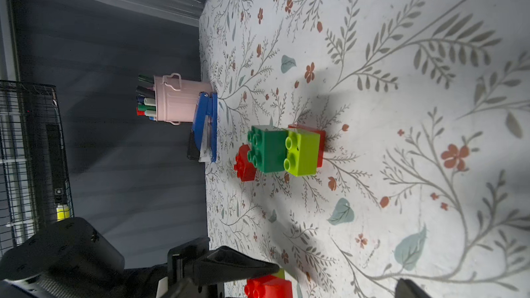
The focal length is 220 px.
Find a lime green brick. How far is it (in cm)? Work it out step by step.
Position in the image: (302, 140)
Edge pixels: (298, 175), (303, 130)
Size in the image = sqrt((303 - 298)^2 + (175 - 130)^2) = 45 px
True size: about 3.3 cm
Distance from the camera = focal length * true size / size in the image = 220 * 3.3 / 45 = 16.1 cm
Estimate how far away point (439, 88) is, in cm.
12.0
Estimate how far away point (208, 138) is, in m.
0.506
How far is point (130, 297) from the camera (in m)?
0.220
